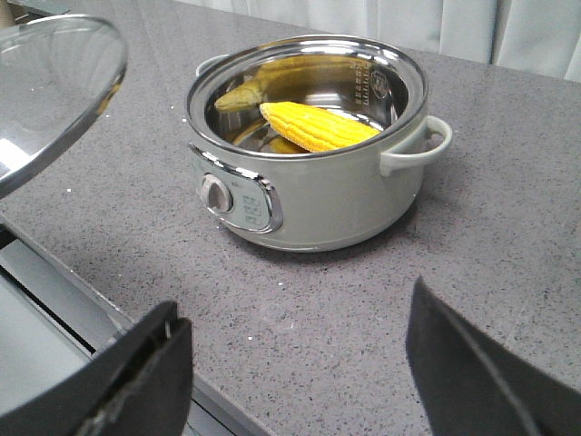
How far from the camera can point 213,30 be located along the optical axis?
36.92 inches

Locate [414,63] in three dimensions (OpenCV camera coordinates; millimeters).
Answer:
(125, -142, 444)

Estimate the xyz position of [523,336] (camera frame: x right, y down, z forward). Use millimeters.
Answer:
(194, 106, 371)

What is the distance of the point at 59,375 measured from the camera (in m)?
0.463

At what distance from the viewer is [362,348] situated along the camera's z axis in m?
0.377

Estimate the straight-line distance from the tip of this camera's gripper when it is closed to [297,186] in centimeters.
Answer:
26.2

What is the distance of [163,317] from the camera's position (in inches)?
3.97

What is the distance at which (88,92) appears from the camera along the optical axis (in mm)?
303

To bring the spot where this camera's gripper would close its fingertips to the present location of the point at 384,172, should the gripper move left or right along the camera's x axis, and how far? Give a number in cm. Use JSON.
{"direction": "right", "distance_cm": 7.9}

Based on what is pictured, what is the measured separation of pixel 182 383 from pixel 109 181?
53.0 centimetres

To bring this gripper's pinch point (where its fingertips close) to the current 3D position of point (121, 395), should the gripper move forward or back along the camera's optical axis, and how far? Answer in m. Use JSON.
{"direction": "back", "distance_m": 0.041}

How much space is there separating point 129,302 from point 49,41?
0.241 meters

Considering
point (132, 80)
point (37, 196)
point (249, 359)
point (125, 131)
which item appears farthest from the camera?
point (132, 80)

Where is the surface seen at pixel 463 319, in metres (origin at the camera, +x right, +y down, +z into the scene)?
(0.037, 0.023, 0.094)

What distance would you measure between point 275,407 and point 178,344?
0.274m

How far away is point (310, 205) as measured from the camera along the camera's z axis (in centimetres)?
38.8

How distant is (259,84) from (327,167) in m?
0.207

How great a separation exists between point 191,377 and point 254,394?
0.867 ft

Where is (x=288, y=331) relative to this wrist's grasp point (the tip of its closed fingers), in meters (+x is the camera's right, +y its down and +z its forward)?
(-0.002, 0.078, 0.280)

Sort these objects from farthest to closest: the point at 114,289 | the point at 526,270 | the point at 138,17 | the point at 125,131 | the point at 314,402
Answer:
1. the point at 138,17
2. the point at 125,131
3. the point at 114,289
4. the point at 526,270
5. the point at 314,402

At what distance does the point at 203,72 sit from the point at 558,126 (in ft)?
1.470

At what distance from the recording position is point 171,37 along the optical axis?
93.2 centimetres

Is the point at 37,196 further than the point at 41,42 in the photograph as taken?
Yes

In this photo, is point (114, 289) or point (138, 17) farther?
point (138, 17)

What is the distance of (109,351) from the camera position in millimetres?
87

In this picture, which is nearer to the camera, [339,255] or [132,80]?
[339,255]

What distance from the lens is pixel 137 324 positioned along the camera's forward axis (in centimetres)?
9.8
